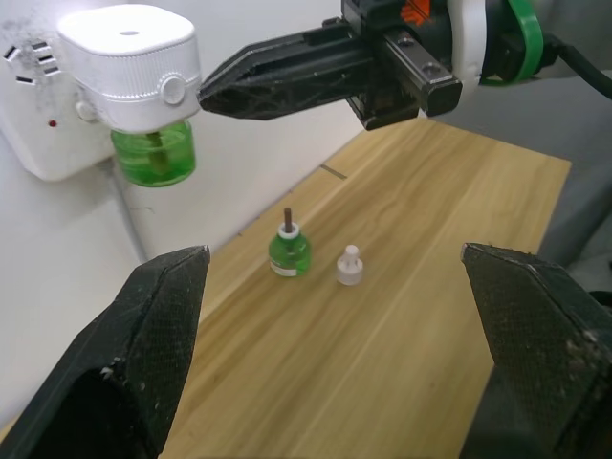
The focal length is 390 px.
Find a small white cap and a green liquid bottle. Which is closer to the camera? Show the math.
Small white cap: at (349, 268), depth ≈ 38.3 cm
Green liquid bottle: at (153, 157), depth ≈ 20.1 cm
Depths: 20.1 < 38.3
Closer to the camera: green liquid bottle
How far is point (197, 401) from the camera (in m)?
0.304
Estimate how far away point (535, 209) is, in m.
0.473
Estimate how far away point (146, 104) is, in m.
0.170
